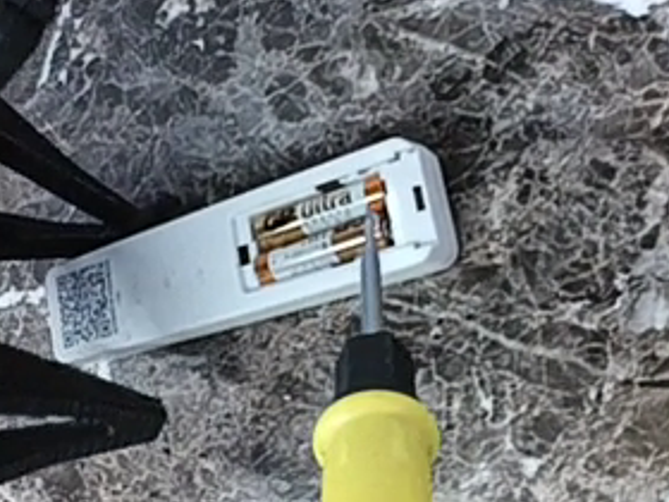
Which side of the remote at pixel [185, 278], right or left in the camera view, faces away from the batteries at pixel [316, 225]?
Left.
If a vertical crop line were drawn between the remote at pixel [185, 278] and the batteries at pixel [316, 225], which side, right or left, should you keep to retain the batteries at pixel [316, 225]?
Right.
